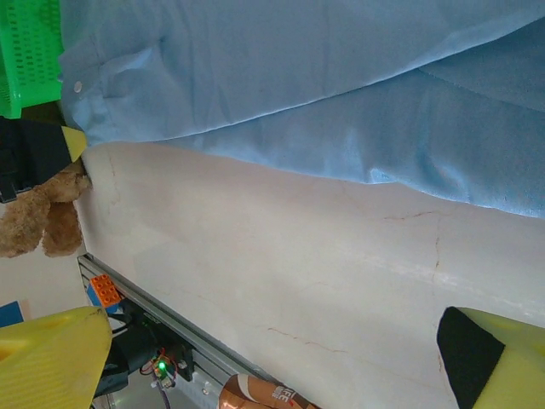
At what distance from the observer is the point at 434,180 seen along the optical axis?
18.8cm

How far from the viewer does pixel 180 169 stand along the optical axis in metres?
0.38

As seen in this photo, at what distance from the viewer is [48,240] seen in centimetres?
56.6

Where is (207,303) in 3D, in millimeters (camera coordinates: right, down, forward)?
(-81, 126, 425)

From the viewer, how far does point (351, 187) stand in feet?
0.80

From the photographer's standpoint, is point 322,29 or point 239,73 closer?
point 322,29

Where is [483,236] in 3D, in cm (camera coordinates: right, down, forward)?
(12.5, 1.9, 19.5)

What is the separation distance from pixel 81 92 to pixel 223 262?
24.9cm

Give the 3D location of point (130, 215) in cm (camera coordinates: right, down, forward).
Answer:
(-21.3, 1.6, 50.6)

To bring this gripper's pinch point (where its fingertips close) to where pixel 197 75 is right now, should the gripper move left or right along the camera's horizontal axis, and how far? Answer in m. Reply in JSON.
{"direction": "left", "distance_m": 0.062}

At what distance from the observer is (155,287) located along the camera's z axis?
0.52 metres

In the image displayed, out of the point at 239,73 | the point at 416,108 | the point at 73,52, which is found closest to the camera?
the point at 416,108

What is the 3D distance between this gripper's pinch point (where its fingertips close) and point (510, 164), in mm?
143

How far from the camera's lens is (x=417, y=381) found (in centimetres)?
25.0

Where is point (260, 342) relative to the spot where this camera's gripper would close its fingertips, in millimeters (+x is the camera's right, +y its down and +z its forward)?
(-13, 119, 277)

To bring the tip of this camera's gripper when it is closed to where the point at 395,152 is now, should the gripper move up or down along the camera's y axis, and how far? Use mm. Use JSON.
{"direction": "up", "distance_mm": 65}

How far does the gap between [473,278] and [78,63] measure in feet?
1.45

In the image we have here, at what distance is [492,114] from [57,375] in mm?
196

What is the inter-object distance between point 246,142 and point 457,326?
216mm

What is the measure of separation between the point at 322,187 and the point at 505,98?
0.432 feet

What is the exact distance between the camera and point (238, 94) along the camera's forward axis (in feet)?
0.85

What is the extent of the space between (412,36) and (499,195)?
93 millimetres

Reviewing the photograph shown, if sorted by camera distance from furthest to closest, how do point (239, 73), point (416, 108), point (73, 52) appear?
point (73, 52)
point (239, 73)
point (416, 108)

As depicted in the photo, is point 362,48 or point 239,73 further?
point 239,73

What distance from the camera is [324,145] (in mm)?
231

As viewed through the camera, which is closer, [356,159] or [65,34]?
[356,159]

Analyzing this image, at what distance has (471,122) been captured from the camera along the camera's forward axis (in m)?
0.17
